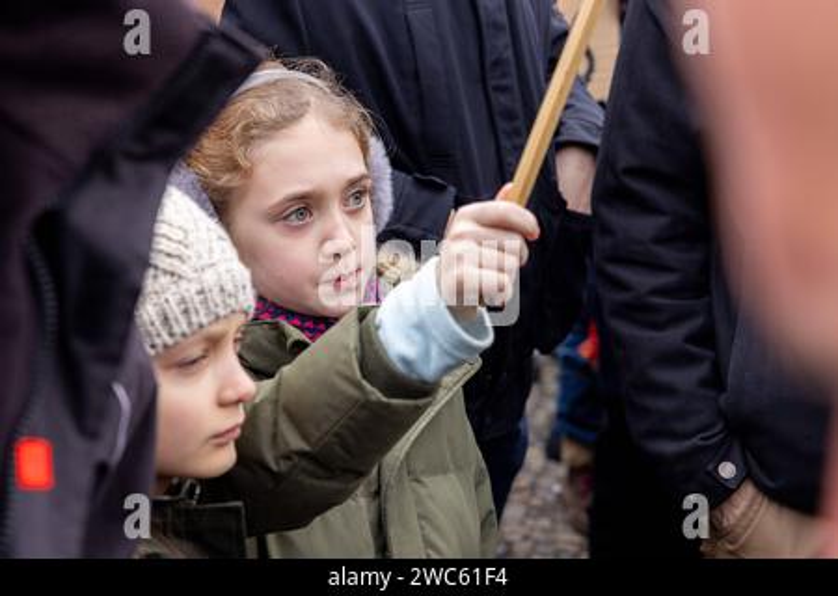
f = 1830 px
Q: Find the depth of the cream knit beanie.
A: From where the picture was taken, the cream knit beanie is about 5.7 ft away.
